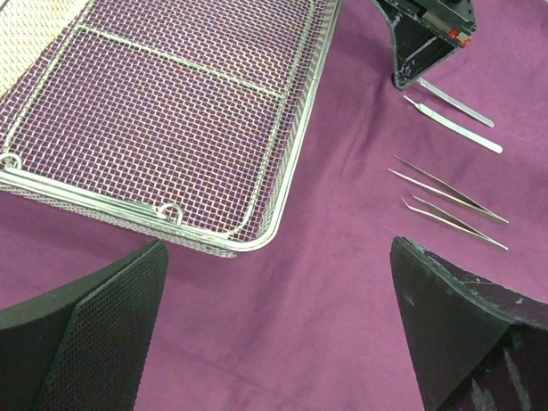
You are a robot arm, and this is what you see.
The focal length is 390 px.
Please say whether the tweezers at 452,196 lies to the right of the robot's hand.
yes
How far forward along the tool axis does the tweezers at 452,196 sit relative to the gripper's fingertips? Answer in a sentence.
Along where the gripper points, the separation between its tips and the tweezers at 452,196 is 16.8 centimetres.
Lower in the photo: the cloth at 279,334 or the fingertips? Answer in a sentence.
In the photo, the cloth at 279,334 appears lower than the fingertips.
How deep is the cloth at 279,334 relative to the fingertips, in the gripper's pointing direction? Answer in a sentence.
The axial distance from the jaws to the cloth at 279,334 is 3.4 centimetres.
